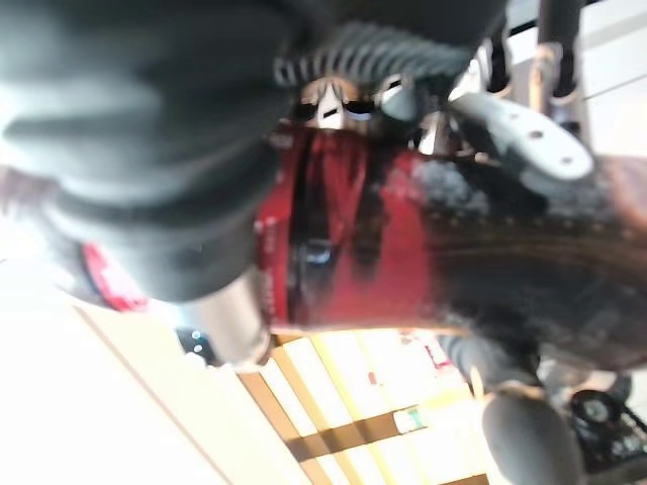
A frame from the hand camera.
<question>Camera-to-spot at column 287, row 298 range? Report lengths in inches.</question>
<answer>3.8 inches</answer>
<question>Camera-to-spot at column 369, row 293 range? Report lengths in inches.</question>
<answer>4.0 inches</answer>
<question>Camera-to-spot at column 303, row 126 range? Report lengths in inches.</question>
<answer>4.3 inches</answer>
